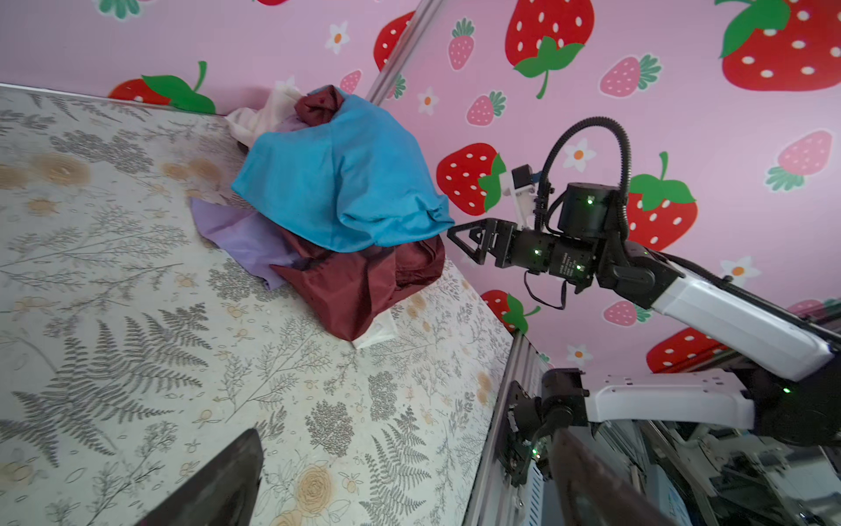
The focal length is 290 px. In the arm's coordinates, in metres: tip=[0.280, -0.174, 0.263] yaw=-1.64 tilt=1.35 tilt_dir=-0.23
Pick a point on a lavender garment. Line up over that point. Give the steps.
Lavender garment: at (238, 229)
Going straight down, the gripper lands: below the picture
Gap right in the picture ~ -0.111 m
Gap up in the picture ~ 0.283 m
Picture right, in the arm's axes = (cos(yaw), sin(yaw)) = (cos(-1.64), sin(-1.64)) = (-0.069, -0.998)
Picture up, in the arm's axes = (-sin(yaw), cos(yaw)) = (0.998, -0.069)
Move = gap right * picture right + gap up * picture up = -0.111 * (-0.069, -0.998) + 0.283 * (0.998, -0.069) = (0.290, 0.091) m
Goal = tip + move = (0.280, -0.174) + (0.290, 0.091) = (0.570, -0.083) m
Length of the move = sqrt(0.290**2 + 0.091**2) = 0.304 m
Lined up before moving (within 0.02 m)? 0.304 >= 0.02, so no
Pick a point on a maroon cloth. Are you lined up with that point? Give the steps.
Maroon cloth: at (351, 286)
Going straight down, the gripper lands: below the picture
Gap right in the picture ~ 0.041 m
Gap up in the picture ~ 0.244 m
Picture right, in the arm's axes = (cos(yaw), sin(yaw)) = (cos(-1.64), sin(-1.64)) = (-0.069, -0.998)
Picture up, in the arm's axes = (-sin(yaw), cos(yaw)) = (0.998, -0.069)
Move = gap right * picture right + gap up * picture up = 0.041 * (-0.069, -0.998) + 0.244 * (0.998, -0.069) = (0.241, -0.058) m
Goal = tip + move = (0.280, -0.174) + (0.241, -0.058) = (0.521, -0.232) m
Length of the move = sqrt(0.241**2 + (-0.058)**2) = 0.248 m
Lined up (within 0.02 m)? 0.248 >= 0.02, so no
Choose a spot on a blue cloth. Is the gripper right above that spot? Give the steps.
Blue cloth: at (337, 179)
Going straight down, the gripper lands: below the picture
Gap right in the picture ~ -0.032 m
Gap up in the picture ~ 0.329 m
Picture right, in the arm's axes = (cos(yaw), sin(yaw)) = (cos(-1.64), sin(-1.64)) = (-0.069, -0.998)
Picture up, in the arm's axes = (-sin(yaw), cos(yaw)) = (0.998, -0.069)
Move = gap right * picture right + gap up * picture up = -0.032 * (-0.069, -0.998) + 0.329 * (0.998, -0.069) = (0.331, 0.009) m
Goal = tip + move = (0.280, -0.174) + (0.331, 0.009) = (0.611, -0.165) m
Length of the move = sqrt(0.331**2 + 0.009**2) = 0.331 m
Lined up (within 0.02 m)? 0.331 >= 0.02, so no
